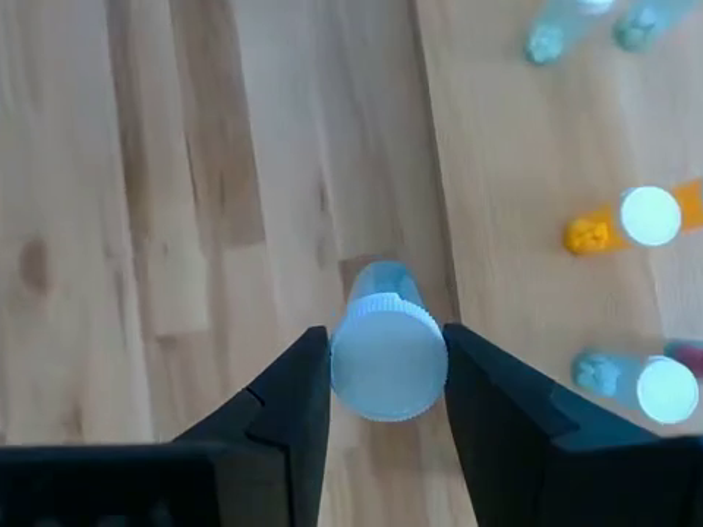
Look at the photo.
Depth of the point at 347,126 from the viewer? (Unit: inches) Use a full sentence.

From the viewpoint of this photo, the point at 347,126 is 12.6 in away.

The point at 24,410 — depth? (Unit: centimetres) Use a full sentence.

The camera is separated from the point at 24,410 by 29.7 cm.

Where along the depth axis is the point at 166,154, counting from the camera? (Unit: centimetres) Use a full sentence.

The point at 166,154 sits 31.6 cm from the camera.

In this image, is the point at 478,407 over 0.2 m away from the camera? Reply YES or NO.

NO.

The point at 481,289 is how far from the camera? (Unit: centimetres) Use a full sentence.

The camera sees the point at 481,289 at a depth of 26.6 cm.

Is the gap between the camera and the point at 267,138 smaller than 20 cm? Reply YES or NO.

NO.

